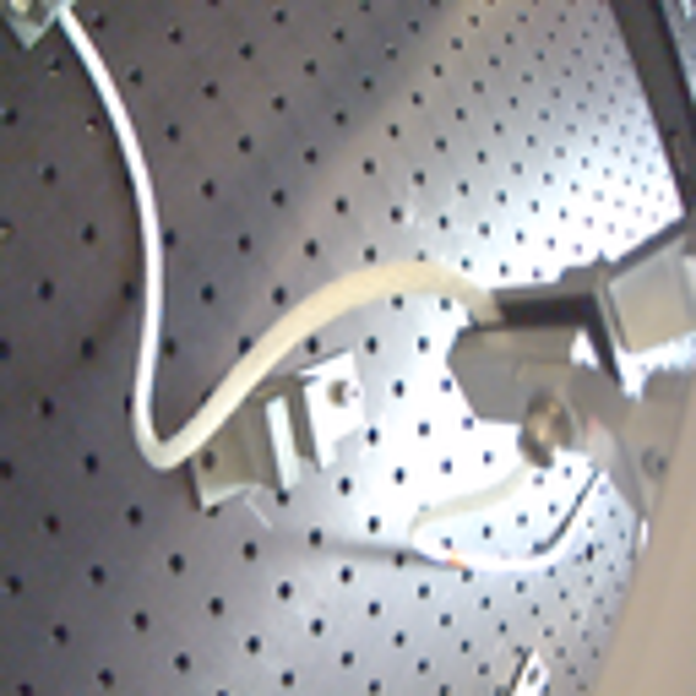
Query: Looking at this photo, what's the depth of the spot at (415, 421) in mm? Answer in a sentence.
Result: The distance from the camera to the spot at (415, 421) comes out to 311 millimetres.
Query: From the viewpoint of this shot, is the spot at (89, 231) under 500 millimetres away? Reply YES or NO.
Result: YES.
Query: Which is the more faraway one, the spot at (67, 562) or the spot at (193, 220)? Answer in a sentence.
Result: Between the spot at (67, 562) and the spot at (193, 220), the one lying at greater depth is the spot at (193, 220).
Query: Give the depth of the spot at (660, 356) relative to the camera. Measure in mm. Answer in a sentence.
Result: Along the camera's viewing axis, the spot at (660, 356) is 473 millimetres out.
